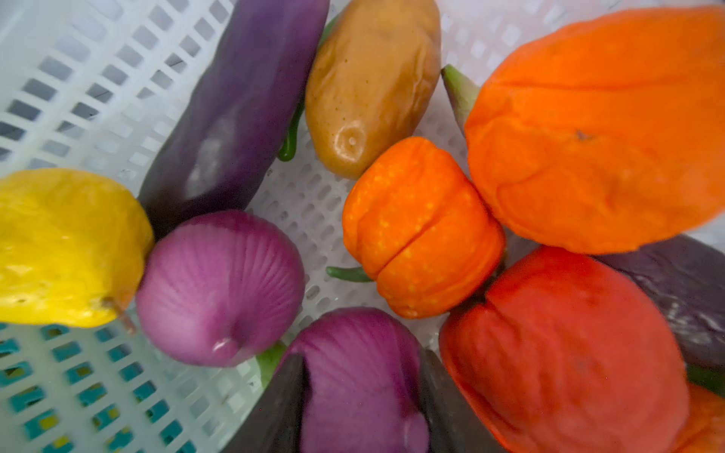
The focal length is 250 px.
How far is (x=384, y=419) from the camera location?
6.6 centimetres

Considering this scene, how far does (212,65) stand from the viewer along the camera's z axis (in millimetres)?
121

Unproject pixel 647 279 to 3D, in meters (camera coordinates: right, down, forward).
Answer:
(0.107, 0.021, 0.094)

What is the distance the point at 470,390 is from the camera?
0.09 metres

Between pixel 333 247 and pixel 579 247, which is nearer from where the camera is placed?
pixel 579 247

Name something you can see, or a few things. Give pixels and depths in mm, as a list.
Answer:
- purple onion (361, 392): 69 mm

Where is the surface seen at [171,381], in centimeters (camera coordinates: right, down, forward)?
(-8.6, 7.1, 11.8)

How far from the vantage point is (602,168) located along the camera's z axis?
0.06m

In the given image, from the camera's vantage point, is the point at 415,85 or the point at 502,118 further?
the point at 415,85

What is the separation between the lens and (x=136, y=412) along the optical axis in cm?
10.3

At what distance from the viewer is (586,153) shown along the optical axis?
0.206 ft

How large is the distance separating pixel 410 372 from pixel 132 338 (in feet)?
0.42

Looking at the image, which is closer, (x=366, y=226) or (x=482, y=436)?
(x=482, y=436)

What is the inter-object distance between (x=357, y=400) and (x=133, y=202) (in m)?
0.12

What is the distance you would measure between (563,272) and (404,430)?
71 millimetres

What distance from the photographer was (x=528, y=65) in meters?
0.07

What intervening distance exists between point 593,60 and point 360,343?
96 millimetres

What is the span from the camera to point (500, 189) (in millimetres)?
83
